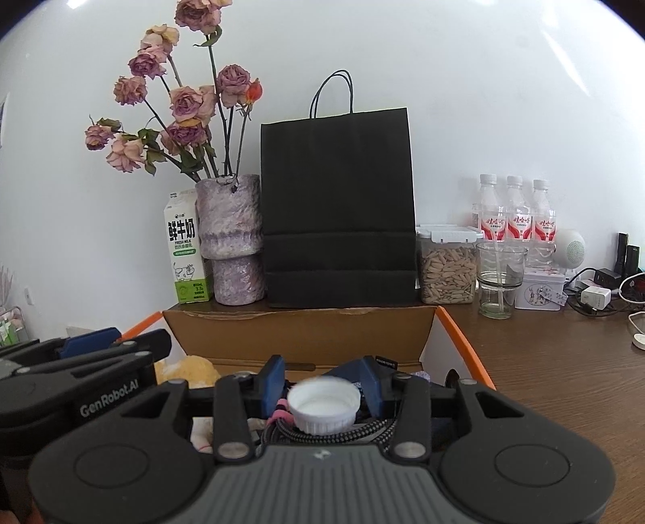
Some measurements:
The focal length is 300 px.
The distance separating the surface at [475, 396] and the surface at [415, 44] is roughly 25.5 inches.
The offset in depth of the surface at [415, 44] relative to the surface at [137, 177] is -7.7 inches.
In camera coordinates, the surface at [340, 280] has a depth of 19.6 inches.
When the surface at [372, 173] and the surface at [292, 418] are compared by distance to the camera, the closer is the surface at [292, 418].
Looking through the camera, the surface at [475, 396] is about 3.0 inches away.
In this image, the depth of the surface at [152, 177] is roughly 24.3 inches.
